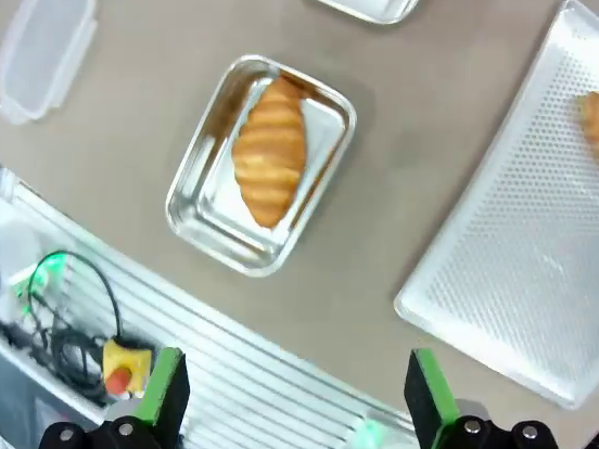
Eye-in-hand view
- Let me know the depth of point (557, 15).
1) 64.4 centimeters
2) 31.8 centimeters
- 2) 31.8 centimeters
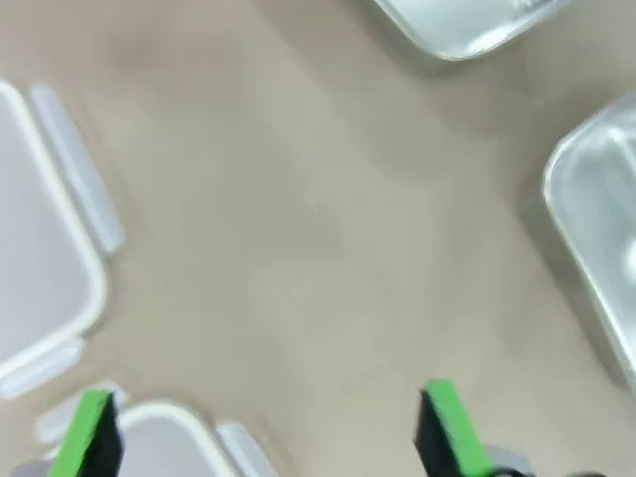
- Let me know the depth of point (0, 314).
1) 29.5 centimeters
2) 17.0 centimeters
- 1) 29.5 centimeters
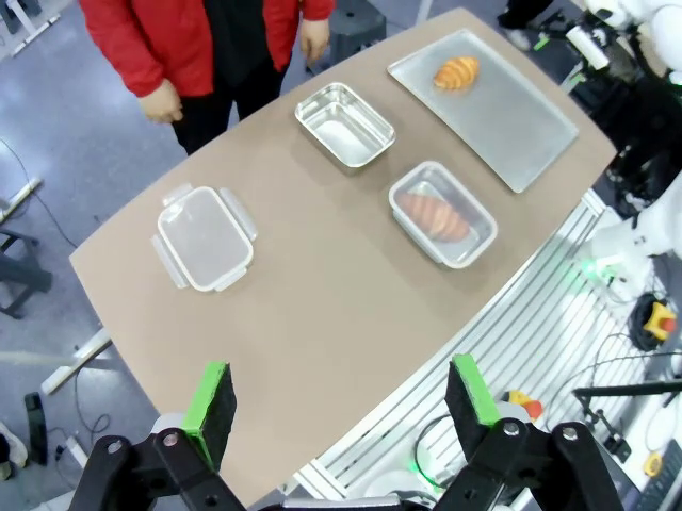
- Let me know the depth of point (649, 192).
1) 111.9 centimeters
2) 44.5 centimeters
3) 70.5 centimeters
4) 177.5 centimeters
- 4) 177.5 centimeters
